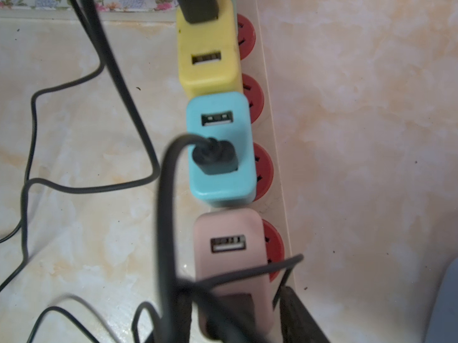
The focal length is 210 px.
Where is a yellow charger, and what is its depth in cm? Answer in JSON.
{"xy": [209, 75], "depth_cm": 8.9}
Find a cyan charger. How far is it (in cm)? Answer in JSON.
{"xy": [221, 186], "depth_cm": 8.0}
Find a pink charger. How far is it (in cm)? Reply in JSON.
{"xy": [229, 261], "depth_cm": 7.5}
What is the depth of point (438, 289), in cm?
14.1
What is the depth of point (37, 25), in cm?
19.9
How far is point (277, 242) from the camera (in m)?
0.123
